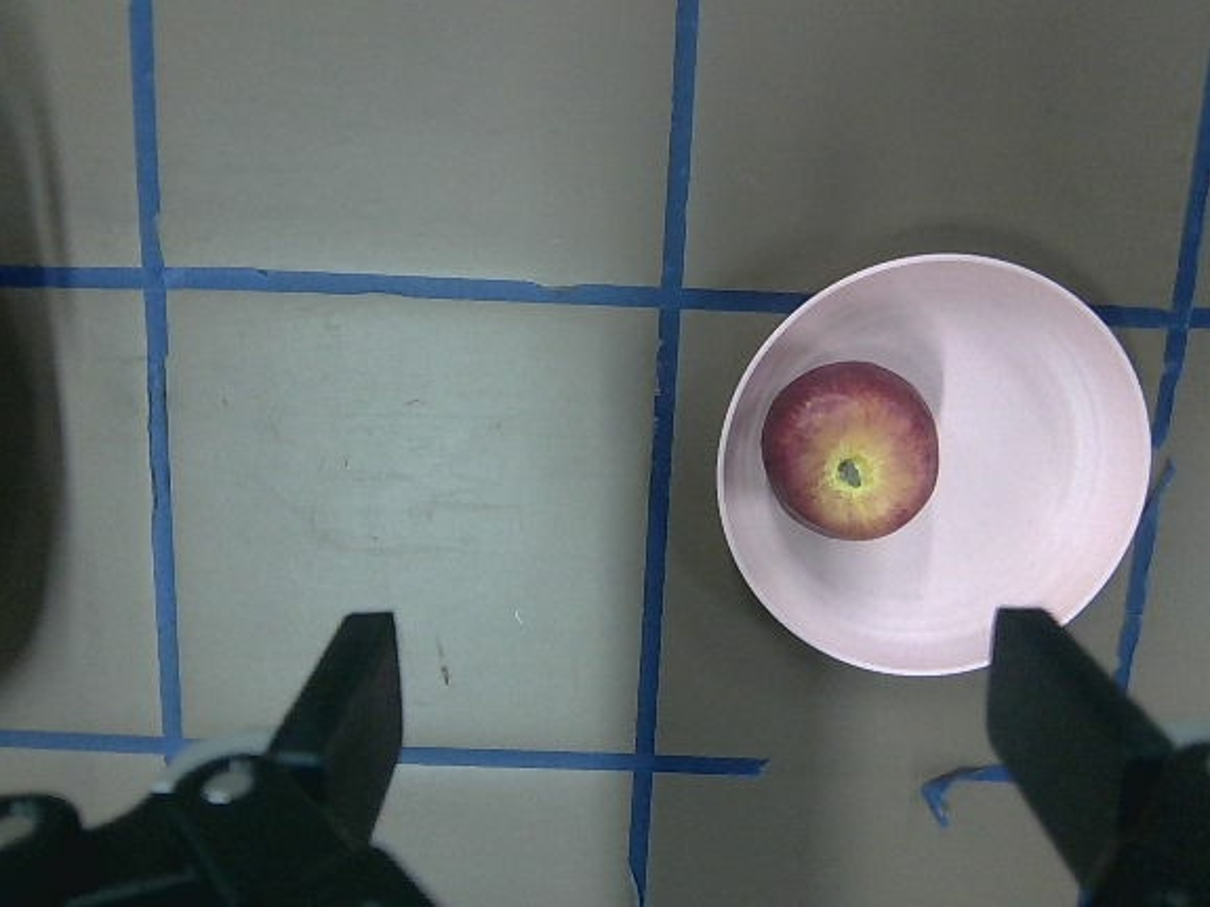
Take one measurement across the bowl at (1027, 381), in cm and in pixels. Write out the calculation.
True span ≈ 19.5 cm
Endpoints: (740, 565), (1127, 357)
Span in the image = √((1127 - 740)² + (565 - 357)²) = 439 px
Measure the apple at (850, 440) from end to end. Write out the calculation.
True span ≈ 7.4 cm
Endpoints: (850, 363), (850, 539)
Span in the image = 539 - 363 = 176 px
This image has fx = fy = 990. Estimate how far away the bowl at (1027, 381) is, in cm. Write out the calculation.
Distance = focal length × true span / span in the image = 990 × 19.5 / 439 = 44.0 cm
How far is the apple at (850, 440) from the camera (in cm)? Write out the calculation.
Distance = focal length × true span / span in the image = 990 × 7.4 / 176 = 41.6 cm
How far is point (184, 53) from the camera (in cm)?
42.9
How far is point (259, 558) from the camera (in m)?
0.475
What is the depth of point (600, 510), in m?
0.473
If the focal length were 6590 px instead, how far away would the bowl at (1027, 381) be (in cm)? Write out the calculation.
Distance = focal length × true span / span in the image = 6590 × 19.5 / 439 = 292.7 cm
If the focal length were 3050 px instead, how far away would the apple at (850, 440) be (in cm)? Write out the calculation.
Distance = focal length × true span / span in the image = 3050 × 7.4 / 176 = 128.2 cm
